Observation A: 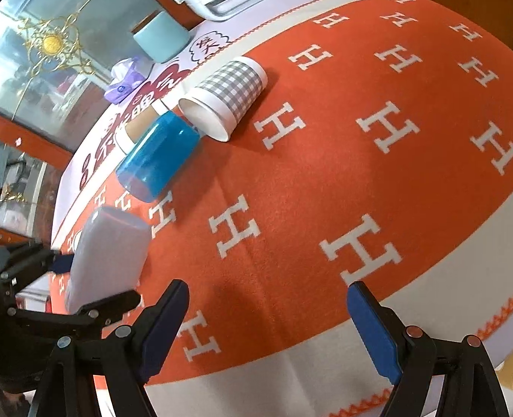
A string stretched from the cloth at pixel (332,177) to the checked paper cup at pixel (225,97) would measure 129 mm.
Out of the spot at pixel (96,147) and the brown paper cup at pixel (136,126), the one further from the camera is the spot at pixel (96,147).
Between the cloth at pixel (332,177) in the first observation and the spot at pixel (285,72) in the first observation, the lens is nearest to the cloth at pixel (332,177) in the first observation.
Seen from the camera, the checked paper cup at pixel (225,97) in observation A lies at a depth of 210 mm.
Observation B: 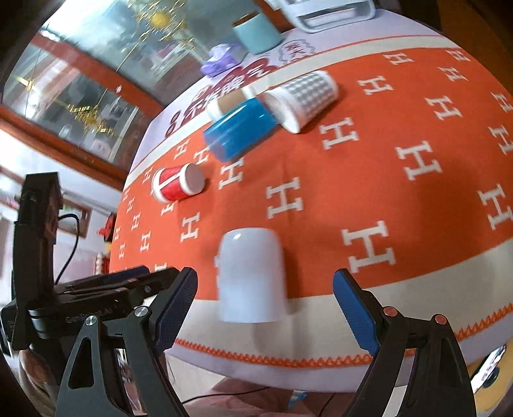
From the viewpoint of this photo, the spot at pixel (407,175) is 170 mm away.
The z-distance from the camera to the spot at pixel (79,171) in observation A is 540 mm.
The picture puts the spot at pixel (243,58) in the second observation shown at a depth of 486 mm.
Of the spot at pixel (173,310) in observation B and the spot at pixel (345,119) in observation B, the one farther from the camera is the spot at pixel (345,119) in observation B.
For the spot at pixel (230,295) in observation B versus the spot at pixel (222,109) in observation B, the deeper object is the spot at pixel (222,109) in observation B.
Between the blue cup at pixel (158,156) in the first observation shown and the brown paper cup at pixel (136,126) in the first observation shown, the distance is 79 mm.
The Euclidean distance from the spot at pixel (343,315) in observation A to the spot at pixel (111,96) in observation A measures 714 mm.
